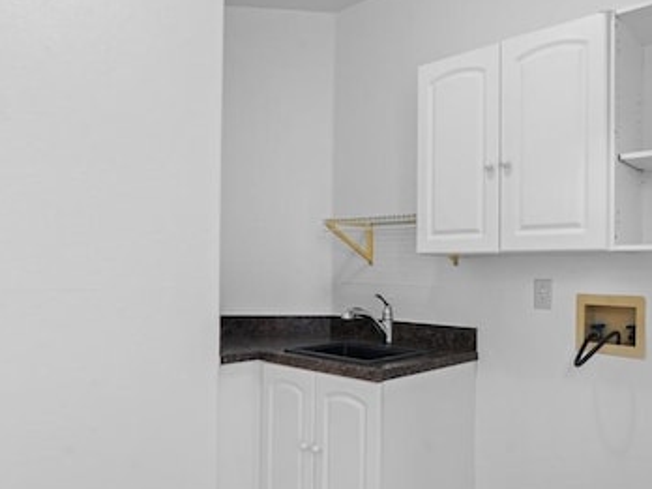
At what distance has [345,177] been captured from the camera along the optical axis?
303cm

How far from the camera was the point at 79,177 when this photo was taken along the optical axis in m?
1.99

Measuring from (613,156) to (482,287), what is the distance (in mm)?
843

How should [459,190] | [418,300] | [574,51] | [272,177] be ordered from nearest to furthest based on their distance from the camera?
[574,51] → [459,190] → [418,300] → [272,177]

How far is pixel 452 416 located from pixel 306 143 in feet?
5.26

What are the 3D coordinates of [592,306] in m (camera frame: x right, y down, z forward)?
(0.98, 0.23, 1.99)

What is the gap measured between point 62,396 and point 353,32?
211 cm

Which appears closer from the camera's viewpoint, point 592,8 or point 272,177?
point 592,8

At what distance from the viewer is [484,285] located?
2353 mm

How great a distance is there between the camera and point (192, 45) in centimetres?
228

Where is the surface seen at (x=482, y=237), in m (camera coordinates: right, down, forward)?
(0.56, -0.03, 2.01)

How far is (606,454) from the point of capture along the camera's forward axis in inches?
75.6

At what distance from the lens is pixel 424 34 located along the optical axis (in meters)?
2.64

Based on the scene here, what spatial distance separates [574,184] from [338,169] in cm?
151

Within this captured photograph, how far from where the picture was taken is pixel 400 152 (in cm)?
274

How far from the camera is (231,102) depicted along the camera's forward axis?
3098 mm

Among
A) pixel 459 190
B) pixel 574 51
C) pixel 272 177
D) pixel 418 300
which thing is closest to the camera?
pixel 574 51

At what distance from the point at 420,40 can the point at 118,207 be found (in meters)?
1.49

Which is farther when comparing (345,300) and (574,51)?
(345,300)

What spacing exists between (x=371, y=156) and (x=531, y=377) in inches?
52.2

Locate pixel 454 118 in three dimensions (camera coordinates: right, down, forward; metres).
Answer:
(0.48, -0.46, 2.12)

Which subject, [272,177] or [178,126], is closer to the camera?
[178,126]

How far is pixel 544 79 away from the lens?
73.0 inches
